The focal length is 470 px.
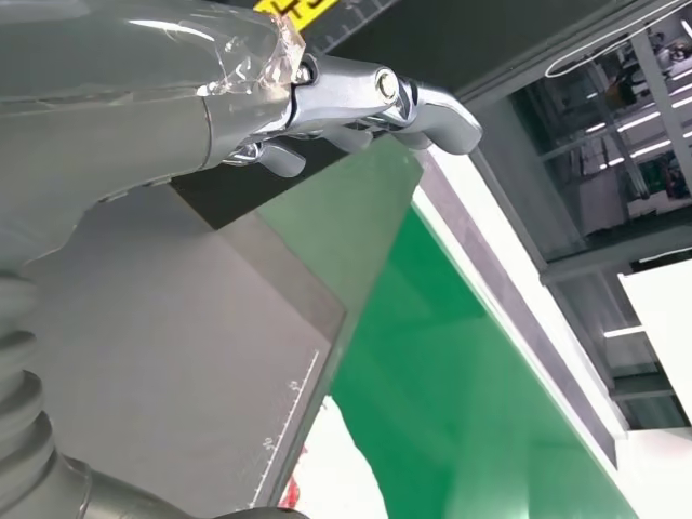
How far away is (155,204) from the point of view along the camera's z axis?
0.279 m

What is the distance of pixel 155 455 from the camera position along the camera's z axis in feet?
0.779

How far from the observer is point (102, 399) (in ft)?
0.744

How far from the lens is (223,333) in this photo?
0.951 feet

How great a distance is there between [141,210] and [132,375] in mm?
94

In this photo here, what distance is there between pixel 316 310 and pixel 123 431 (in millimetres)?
161

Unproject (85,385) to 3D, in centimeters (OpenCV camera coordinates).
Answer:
(-12.5, 6.1, 22.3)

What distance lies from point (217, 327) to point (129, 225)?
79 mm

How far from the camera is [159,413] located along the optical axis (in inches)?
9.68

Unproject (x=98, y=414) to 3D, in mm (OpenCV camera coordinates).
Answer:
(-119, 75, 224)

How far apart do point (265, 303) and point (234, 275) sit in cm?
3.0

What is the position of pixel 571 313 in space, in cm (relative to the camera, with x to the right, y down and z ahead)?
(94.9, 22.6, 193.8)

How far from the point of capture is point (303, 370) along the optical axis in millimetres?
331

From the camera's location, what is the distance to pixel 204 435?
26.1 centimetres

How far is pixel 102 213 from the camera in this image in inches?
9.96

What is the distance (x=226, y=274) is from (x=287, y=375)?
0.265 feet

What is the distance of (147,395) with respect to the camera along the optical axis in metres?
0.244

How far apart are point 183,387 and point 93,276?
0.252 feet
